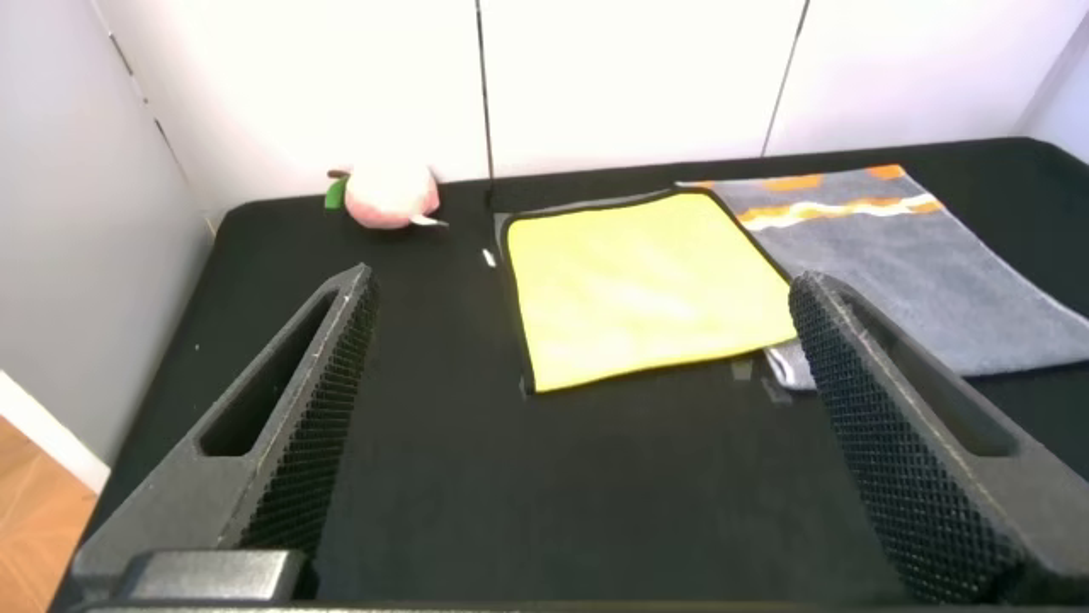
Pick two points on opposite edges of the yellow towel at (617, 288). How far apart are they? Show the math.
Actual size ≈ 28.2 cm
Endpoints: (519, 307), (765, 260)
Size in the image = sqrt((765 - 519)^2 + (307 - 260)^2) = 250 px
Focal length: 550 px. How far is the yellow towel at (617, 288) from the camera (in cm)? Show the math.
Distance = focal length * actual size / size in the image = 550 * 28.2 / 250 = 62.0 cm
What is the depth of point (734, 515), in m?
0.42
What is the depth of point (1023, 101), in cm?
80.2
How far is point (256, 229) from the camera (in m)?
0.70
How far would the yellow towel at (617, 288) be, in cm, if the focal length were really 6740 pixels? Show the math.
Distance = focal length * actual size / size in the image = 6740 * 28.2 / 250 = 760.3 cm
